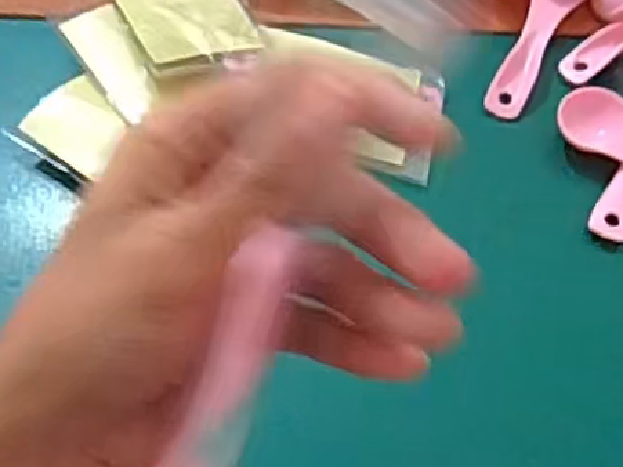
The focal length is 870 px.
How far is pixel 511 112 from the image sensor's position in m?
0.476

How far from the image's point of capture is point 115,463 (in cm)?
20.9

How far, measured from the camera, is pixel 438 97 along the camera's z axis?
18.73 inches

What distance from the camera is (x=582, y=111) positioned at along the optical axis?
1.516 ft

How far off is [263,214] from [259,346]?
2.9 centimetres

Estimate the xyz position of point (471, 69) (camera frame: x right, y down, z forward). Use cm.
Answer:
(8.6, -8.7, 48.4)

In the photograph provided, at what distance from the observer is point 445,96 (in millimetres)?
478

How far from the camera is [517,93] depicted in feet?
1.562

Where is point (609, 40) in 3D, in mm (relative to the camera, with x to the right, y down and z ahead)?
(161, -103, 489)

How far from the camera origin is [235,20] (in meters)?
0.465

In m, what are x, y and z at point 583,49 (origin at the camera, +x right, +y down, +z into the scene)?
(0.148, -0.099, 0.492)

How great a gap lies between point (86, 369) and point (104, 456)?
2.9cm

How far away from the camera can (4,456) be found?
19.8 cm

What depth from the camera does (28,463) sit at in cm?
20.1
